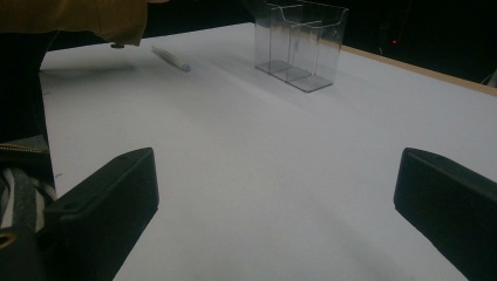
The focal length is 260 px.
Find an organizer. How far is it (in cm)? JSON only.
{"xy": [301, 45], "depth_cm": 34.0}
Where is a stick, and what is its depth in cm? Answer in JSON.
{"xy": [171, 57], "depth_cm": 44.6}
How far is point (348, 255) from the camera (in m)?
0.164
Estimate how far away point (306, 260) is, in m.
0.161
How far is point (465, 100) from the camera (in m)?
0.347
